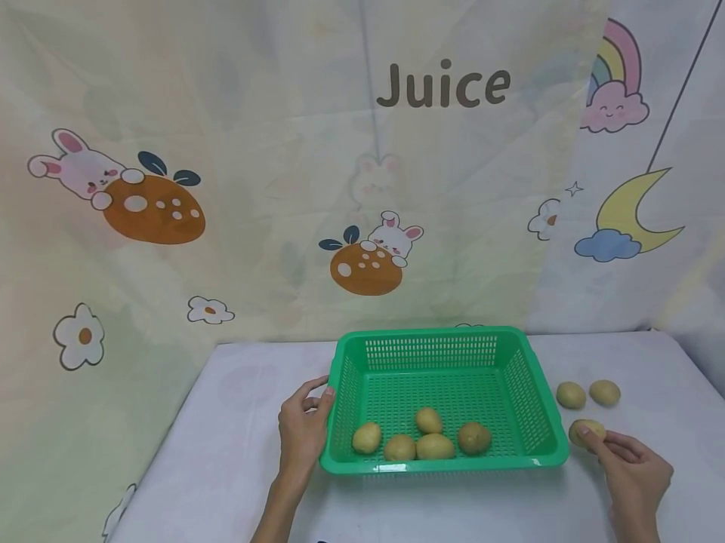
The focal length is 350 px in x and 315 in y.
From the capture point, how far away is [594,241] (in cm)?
57.4

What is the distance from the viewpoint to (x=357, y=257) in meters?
0.631

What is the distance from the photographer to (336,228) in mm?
596

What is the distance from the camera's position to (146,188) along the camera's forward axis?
0.546m

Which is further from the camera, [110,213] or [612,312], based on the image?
[612,312]

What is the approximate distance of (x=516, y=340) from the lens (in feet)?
2.007

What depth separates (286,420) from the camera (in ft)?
1.720

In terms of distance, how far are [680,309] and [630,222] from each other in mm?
308

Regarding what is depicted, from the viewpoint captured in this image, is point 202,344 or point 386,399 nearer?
point 386,399

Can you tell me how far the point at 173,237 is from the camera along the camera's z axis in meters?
0.610

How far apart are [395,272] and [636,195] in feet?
1.364

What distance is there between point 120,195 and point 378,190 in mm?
364

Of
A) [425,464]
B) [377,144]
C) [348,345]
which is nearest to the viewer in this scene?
[377,144]

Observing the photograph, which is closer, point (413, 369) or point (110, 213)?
point (110, 213)

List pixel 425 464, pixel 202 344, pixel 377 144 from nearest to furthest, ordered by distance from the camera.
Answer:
pixel 377 144 → pixel 425 464 → pixel 202 344

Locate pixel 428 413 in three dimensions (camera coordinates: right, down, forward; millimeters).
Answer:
(110, 264, 579)

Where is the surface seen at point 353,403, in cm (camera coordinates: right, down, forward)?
(-1.3, 25.9, 62.9)

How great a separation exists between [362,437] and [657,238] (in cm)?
62.4

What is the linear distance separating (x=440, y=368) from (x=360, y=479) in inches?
10.07

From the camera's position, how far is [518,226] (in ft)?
1.871

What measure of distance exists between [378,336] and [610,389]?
16.87 inches

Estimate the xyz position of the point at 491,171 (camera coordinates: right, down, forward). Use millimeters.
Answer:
(190, -164, 500)

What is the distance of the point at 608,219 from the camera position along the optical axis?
1.777 ft
